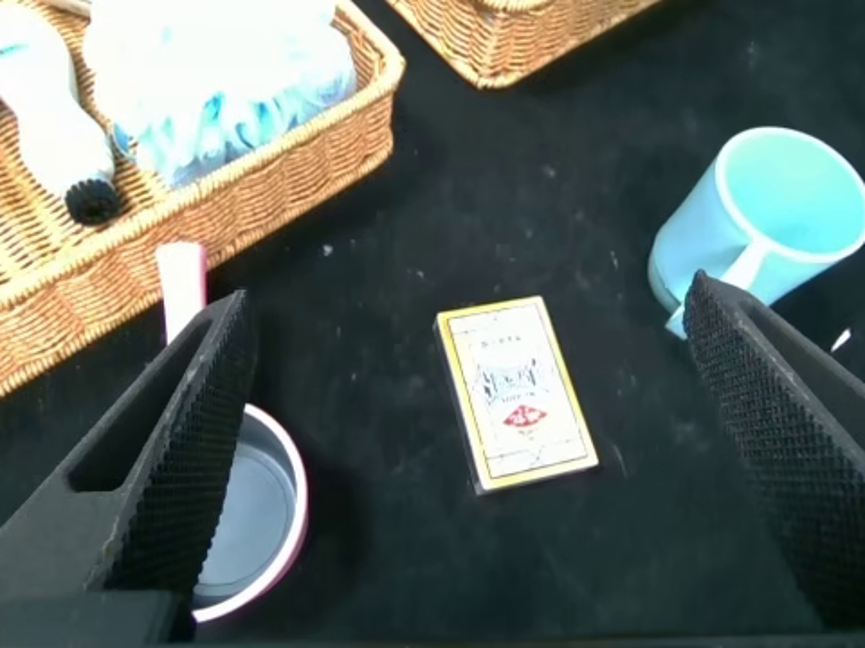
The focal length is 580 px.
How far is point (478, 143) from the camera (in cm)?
40.0
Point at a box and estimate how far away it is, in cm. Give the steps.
Location: (516, 391)
Endpoints: (496, 303), (538, 480)
Apparent size = √((538 - 496)² + (480 - 303)²) = 182 px
Physical size ≈ 9.7 cm
Distance from the camera = focal length × physical size / apparent size = 580 × 9.7 / 182 = 30.9 cm
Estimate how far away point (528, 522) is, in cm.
29.1
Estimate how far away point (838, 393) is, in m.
0.09
